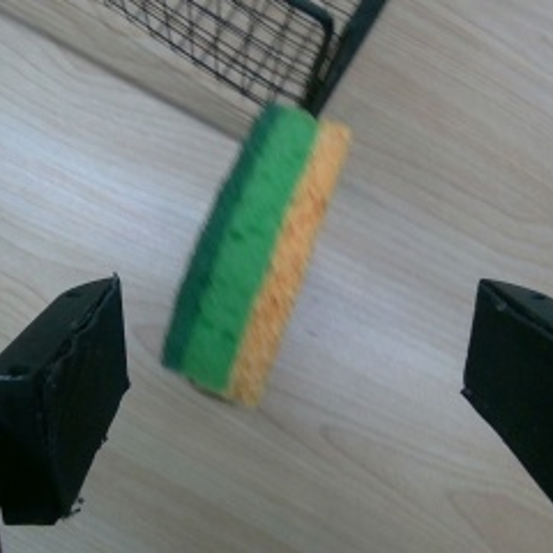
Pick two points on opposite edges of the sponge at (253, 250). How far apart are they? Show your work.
Real span ≈ 2.6 cm
Edges: (204, 233), (304, 268)
Span in pixels = sqrt((304 - 204)^2 + (268 - 233)^2) = 106 px
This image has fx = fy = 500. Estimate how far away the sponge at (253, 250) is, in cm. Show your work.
Distance from the camera = focal length * real span / span in pixels = 500 * 2.6 / 106 = 12.3 cm
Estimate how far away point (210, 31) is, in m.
0.240
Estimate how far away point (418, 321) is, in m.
0.222
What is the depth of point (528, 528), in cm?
20.9
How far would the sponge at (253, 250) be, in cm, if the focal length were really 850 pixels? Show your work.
Distance from the camera = focal length * real span / span in pixels = 850 * 2.6 / 106 = 20.8 cm
